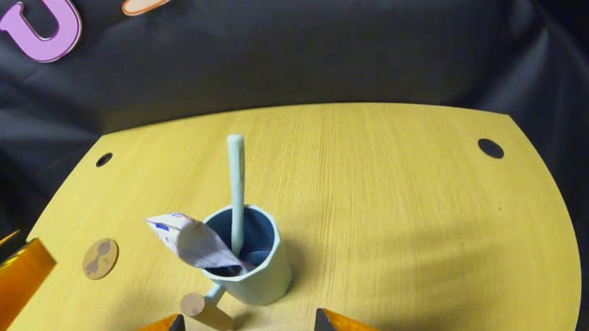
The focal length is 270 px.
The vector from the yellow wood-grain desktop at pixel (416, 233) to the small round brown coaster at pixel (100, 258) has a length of 47 cm.
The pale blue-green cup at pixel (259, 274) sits 18 cm from the camera.
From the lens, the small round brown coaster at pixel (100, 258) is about 30 cm away.
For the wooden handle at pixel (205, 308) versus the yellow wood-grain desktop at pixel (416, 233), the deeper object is the yellow wood-grain desktop.
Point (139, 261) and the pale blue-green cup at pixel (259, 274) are 24 cm apart.
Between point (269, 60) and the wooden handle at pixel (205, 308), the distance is 46 cm.
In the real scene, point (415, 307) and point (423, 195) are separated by 17 cm, point to point.
